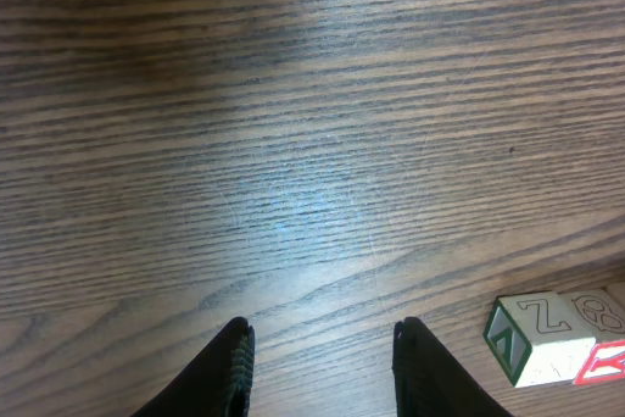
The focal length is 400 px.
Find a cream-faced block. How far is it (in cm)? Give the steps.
Position in the image: (539, 339)
Endpoints: (533, 293), (546, 382)
Size in pixels = √((546 - 533)² + (382 - 293)²) = 90 px
Physical size ≈ 3.9 cm
Depth = focal length · physical size / size in pixels = 400 · 3.9 / 90 = 17.3 cm
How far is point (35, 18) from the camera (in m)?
0.10
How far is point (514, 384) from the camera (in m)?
0.18
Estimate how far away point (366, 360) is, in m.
0.20
